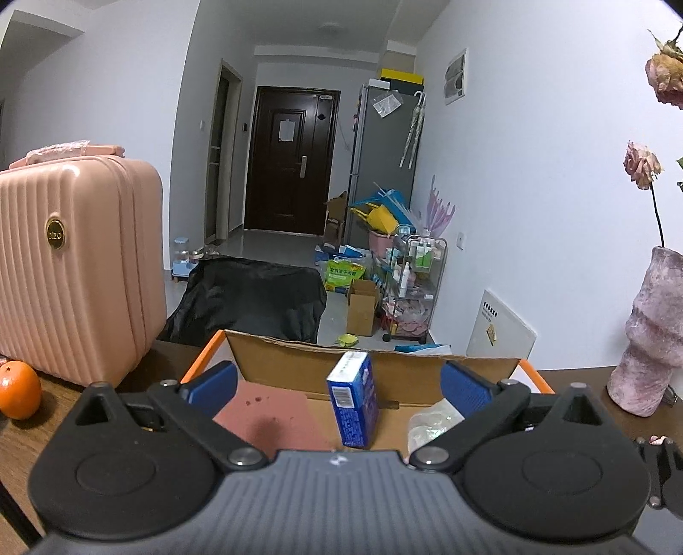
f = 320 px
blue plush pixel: No blue plush in view
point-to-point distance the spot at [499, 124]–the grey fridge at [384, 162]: 4.9 ft
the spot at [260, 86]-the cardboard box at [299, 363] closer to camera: The cardboard box at [299, 363]
